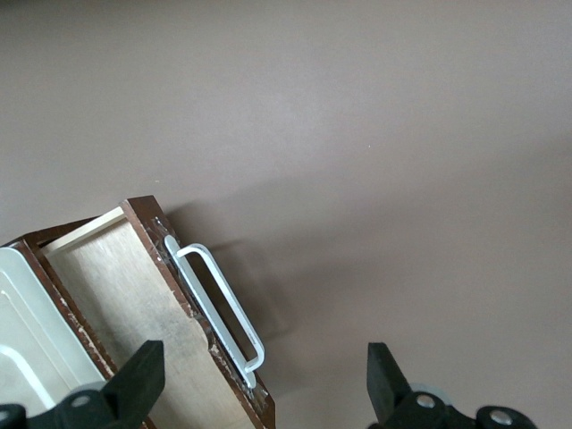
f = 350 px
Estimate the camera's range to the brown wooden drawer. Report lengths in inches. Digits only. 16.0
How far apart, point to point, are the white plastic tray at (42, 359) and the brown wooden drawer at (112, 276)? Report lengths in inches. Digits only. 4.1
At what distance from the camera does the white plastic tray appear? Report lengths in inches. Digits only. 14.3
